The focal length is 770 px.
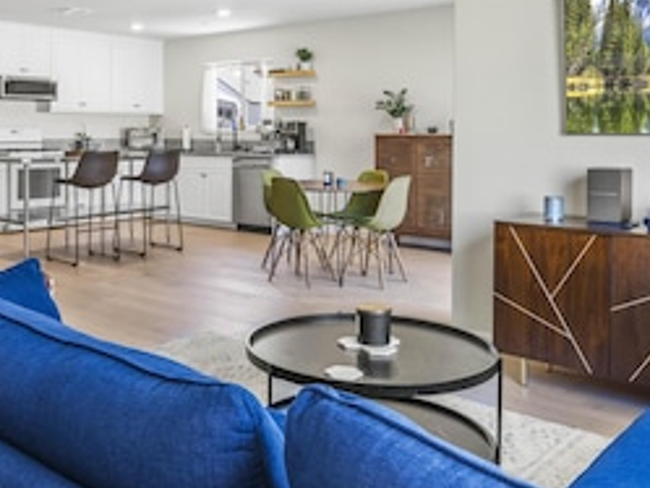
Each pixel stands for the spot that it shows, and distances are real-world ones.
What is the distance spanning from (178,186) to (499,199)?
5529 millimetres

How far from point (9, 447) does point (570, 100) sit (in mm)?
3271

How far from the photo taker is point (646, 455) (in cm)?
175

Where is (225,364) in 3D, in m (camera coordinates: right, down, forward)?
(-0.49, 0.55, 3.70)

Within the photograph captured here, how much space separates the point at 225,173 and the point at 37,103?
2346 mm

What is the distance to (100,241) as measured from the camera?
735 cm

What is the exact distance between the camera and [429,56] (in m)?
7.63

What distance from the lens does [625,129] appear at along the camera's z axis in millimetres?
3691

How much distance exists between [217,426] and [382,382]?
49.3 inches

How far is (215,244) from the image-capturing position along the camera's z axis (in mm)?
7508

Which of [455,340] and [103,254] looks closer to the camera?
[455,340]

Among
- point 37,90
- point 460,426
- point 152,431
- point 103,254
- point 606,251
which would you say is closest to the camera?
point 152,431

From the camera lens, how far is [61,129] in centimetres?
893

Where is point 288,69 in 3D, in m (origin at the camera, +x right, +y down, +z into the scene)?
(-0.44, -2.02, 8.64)

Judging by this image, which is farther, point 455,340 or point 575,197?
point 575,197

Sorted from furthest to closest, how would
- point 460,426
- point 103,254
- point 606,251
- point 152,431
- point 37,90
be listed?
point 37,90 > point 103,254 > point 606,251 > point 460,426 > point 152,431

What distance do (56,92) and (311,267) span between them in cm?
407

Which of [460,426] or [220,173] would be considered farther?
[220,173]

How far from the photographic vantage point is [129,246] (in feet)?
23.5

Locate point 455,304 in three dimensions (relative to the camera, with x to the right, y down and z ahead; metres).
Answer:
(0.67, 0.29, 4.30)

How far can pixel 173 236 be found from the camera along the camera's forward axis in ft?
26.3

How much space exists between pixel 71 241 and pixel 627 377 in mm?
5461

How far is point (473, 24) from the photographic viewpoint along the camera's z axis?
401 cm
